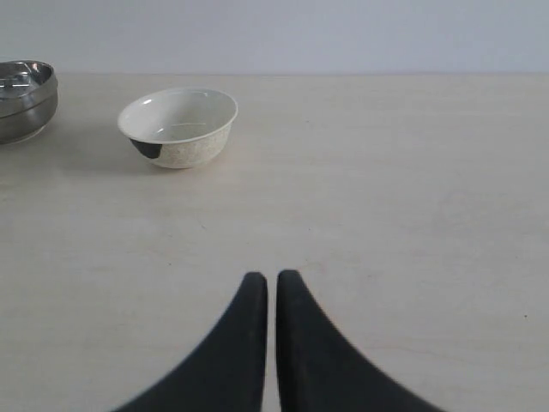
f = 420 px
how far forward along the gripper's pointing direction is the white bowl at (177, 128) relative to the finger tips
(in cm) No need to be exact. -> 40
How far do the fingertips need to slide left or right to match up with the white bowl? (in cm) No need to be exact. -> left 11
